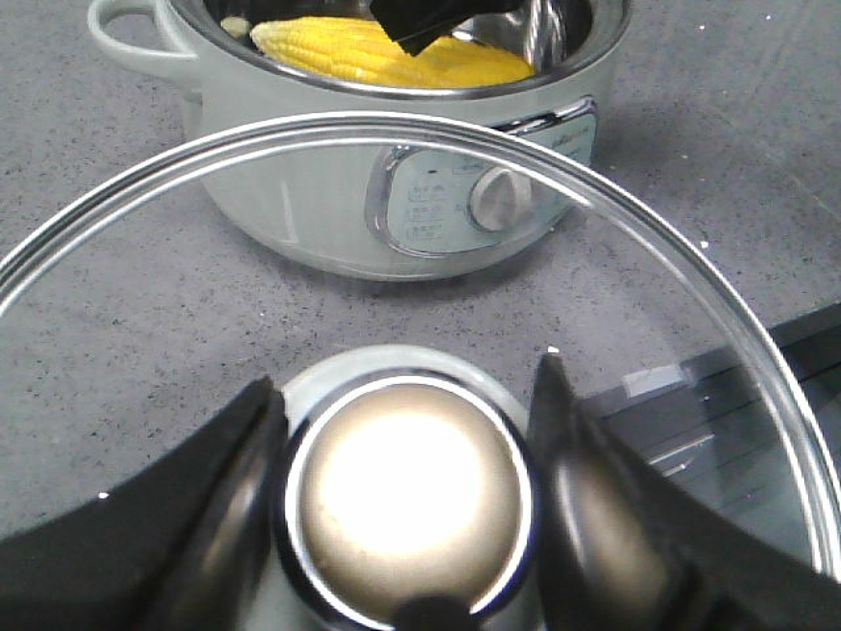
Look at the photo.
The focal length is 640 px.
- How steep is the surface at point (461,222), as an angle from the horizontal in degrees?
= 87
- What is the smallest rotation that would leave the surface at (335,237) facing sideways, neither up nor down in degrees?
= 3
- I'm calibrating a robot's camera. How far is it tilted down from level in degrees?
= 52
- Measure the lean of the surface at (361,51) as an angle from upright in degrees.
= 70
